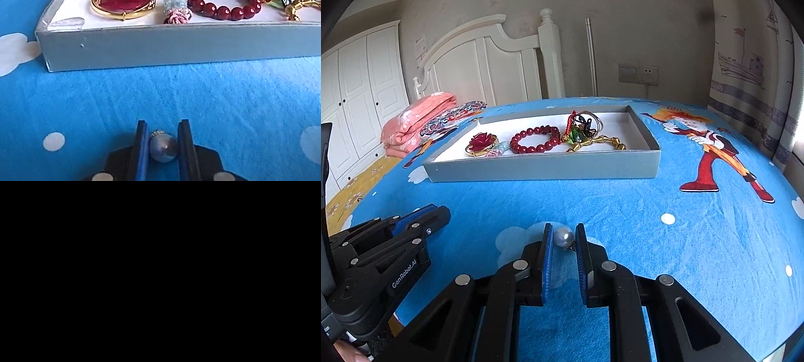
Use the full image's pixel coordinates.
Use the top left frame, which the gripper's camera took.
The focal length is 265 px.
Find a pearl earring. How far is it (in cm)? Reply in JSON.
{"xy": [163, 150], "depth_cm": 11.8}
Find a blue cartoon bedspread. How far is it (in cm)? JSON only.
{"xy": [229, 100], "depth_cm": 15.2}
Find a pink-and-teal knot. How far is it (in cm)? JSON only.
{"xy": [178, 10], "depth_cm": 20.3}
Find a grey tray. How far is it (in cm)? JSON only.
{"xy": [208, 44], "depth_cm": 16.6}
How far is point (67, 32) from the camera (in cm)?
15.3
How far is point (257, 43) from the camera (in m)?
0.17
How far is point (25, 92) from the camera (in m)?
0.16
